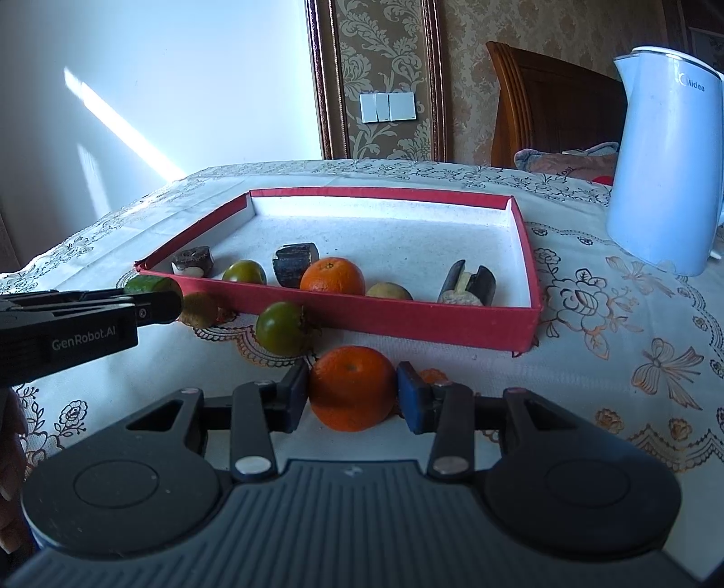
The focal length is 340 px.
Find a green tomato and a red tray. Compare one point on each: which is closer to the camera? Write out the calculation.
Green tomato: pixel (283, 334), depth ≈ 19.2 cm
Red tray: pixel (423, 217), depth ≈ 34.9 cm
Comparison: 19.2 < 34.9
Closer: green tomato
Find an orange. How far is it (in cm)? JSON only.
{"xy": [353, 382], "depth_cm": 12.9}
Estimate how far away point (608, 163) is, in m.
0.902
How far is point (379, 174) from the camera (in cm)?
54.5
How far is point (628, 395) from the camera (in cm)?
13.9
